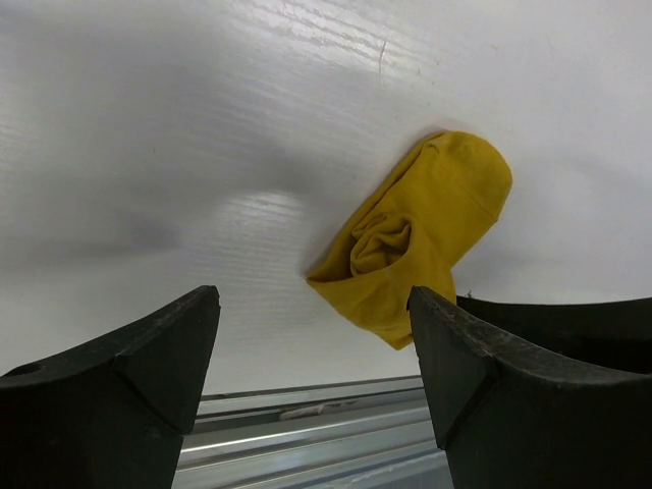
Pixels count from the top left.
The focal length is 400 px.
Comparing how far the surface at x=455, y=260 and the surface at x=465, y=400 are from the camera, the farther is the surface at x=455, y=260.
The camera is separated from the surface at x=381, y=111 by 18.2 centimeters.
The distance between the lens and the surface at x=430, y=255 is 19.6 centimeters.
